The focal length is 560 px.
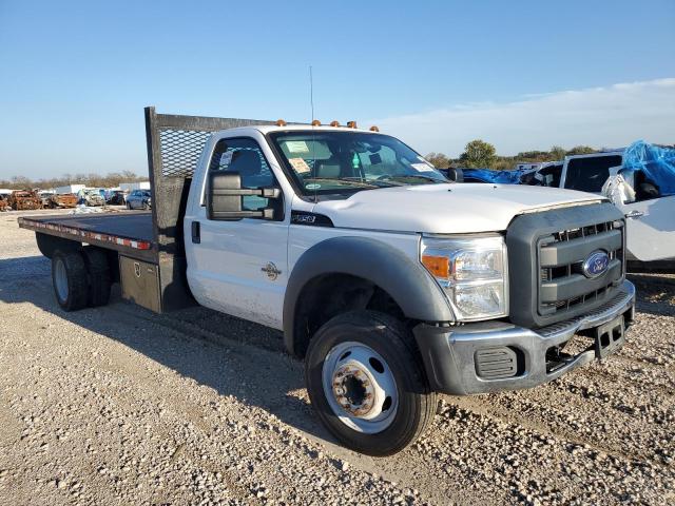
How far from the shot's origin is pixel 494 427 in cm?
365

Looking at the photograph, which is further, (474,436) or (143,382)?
(143,382)

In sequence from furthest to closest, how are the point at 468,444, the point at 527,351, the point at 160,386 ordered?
the point at 160,386 > the point at 468,444 > the point at 527,351

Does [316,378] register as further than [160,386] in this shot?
No

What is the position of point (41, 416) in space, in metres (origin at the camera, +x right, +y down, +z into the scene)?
(-2.13, 1.18, 4.04)

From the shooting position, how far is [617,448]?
3312 mm

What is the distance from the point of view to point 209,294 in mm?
4738

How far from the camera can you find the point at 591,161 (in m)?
8.67

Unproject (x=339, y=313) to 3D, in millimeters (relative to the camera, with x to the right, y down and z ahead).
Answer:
(11, 420, 3891)

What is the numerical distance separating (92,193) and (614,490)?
47.6m

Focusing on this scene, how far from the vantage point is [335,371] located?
11.3 ft

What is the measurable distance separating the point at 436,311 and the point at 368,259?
0.49m

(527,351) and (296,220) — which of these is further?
(296,220)

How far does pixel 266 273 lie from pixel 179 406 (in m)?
1.18

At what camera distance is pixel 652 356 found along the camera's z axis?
15.8 ft

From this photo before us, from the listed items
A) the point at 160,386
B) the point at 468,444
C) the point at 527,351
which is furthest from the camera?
the point at 160,386

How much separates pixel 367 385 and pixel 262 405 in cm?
116

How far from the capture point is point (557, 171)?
10.2 meters

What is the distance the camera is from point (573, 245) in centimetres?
312

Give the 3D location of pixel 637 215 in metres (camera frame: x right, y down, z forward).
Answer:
(3.71, -0.46, 6.95)

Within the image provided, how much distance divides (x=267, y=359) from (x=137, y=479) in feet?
6.42

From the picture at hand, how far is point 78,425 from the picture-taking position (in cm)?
388

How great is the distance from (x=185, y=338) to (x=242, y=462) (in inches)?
107
